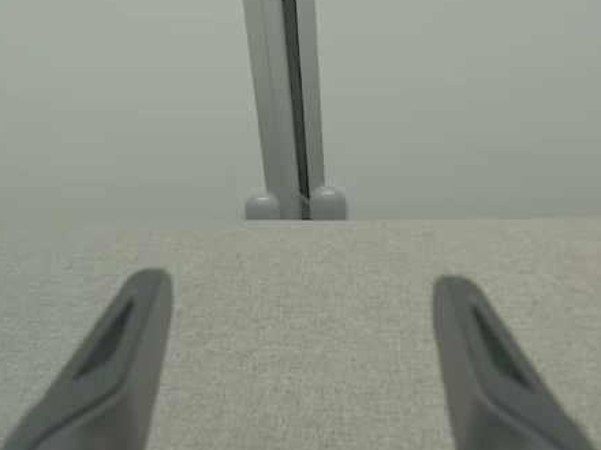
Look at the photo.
Operator: Give an estimate of the distance between the surface at (71, 413) and the surface at (247, 143). (Unit: inches)
Robot: 24.8 inches
Operator: How far away does the surface at (323, 307) sit from the point where this was shot? (Unit: inches)
Robot: 12.7 inches
Operator: What's the depth of the surface at (500, 55) in this frame? (Unit: inches)
Robot: 24.9 inches
Operator: I want the one farther from the camera, the surface at (247, 143) or the surface at (522, 0).
Robot: the surface at (247, 143)
Operator: What is the depth value of the surface at (473, 224)? (Unit: inches)
Robot: 16.1 inches
Operator: Of the surface at (71, 413) and the surface at (437, 179), which has the smaller depth?
Robot: the surface at (71, 413)
Operator: I need the actual distance from the surface at (437, 179) to the surface at (500, 55), not the on-screen one. (Unit: inches)
Robot: 5.5 inches
